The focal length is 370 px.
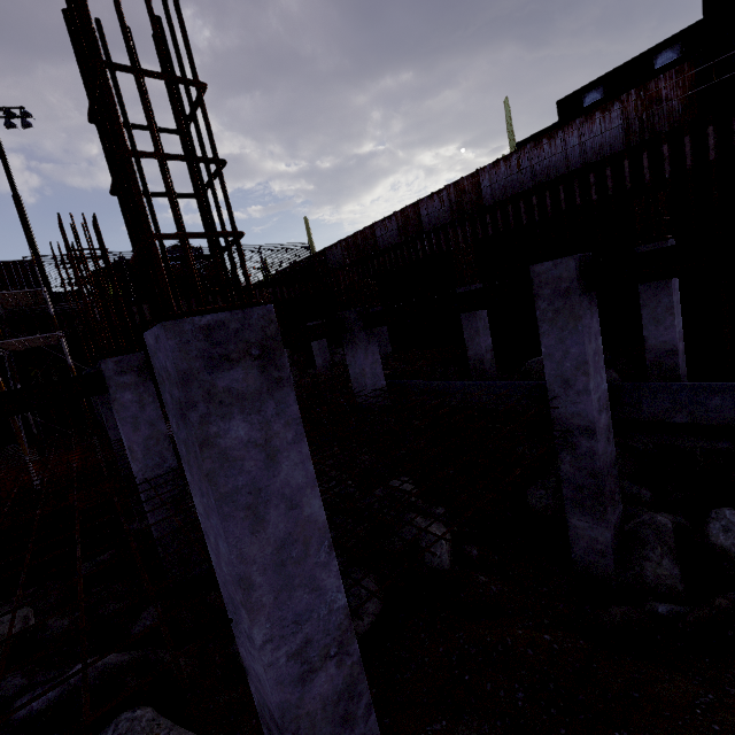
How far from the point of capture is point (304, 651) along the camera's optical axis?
7.43 ft

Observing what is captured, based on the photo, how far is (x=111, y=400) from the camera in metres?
5.86

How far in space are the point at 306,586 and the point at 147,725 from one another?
3.10 metres

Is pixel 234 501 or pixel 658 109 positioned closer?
pixel 234 501

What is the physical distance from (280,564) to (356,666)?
3.39 ft

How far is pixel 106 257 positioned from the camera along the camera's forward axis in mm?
5961

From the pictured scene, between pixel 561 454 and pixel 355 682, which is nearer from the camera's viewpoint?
pixel 355 682

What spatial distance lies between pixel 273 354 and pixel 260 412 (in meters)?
0.35

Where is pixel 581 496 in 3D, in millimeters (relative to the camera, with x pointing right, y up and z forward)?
(3285, -1982, 5637)

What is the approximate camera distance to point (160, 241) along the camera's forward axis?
2.27m

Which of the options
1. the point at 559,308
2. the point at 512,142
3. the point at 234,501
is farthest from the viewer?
the point at 512,142

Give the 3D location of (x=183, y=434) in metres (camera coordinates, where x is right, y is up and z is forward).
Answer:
(-1.07, -0.39, 2.14)

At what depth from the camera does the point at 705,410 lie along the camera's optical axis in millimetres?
5812

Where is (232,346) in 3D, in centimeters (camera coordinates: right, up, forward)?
(-75, 12, 203)

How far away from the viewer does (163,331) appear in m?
1.84

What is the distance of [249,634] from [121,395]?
5056 millimetres

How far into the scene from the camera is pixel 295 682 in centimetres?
222

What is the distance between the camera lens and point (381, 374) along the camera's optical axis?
9.34m

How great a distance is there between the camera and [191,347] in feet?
6.23

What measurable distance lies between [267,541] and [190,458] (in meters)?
0.66

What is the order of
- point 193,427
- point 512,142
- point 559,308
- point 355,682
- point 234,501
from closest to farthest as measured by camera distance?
point 193,427, point 234,501, point 355,682, point 559,308, point 512,142

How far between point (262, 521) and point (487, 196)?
19488 mm

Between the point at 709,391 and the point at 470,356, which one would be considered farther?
the point at 470,356
